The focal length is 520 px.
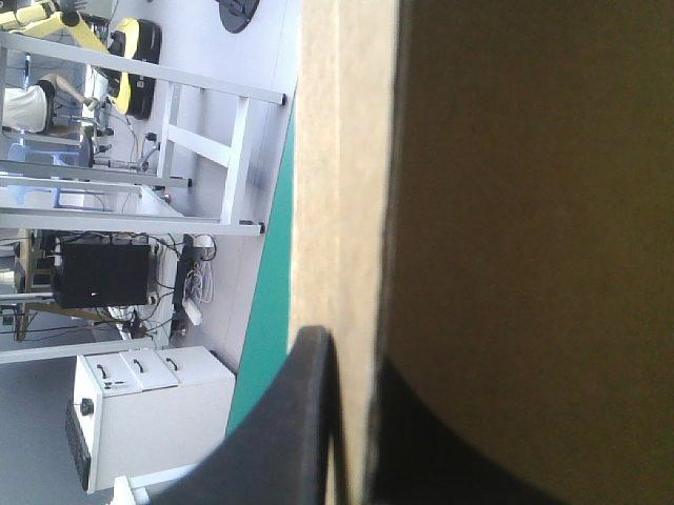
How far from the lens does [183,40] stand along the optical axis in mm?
2715

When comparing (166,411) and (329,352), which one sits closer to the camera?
(329,352)

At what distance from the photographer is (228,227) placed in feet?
5.843

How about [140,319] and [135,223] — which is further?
[140,319]

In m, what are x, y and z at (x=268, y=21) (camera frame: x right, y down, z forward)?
(-0.254, -0.809, 2.060)

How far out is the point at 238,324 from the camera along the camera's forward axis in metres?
2.123

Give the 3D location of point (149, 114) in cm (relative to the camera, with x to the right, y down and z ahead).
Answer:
(-108.6, -66.7, 309.7)

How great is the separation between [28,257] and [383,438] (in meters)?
2.439

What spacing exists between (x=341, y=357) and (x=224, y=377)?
2004mm

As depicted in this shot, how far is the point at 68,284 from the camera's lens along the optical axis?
218.5 centimetres

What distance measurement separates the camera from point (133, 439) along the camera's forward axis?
180.1 cm

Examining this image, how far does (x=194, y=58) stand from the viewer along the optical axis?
102.49 inches

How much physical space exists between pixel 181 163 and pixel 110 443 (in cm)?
136.7

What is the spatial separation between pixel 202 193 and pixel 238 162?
0.698 metres

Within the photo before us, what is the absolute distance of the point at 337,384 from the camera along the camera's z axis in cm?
9.7

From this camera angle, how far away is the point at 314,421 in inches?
3.10

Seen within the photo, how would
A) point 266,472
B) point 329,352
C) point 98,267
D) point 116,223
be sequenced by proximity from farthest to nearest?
point 98,267, point 116,223, point 329,352, point 266,472
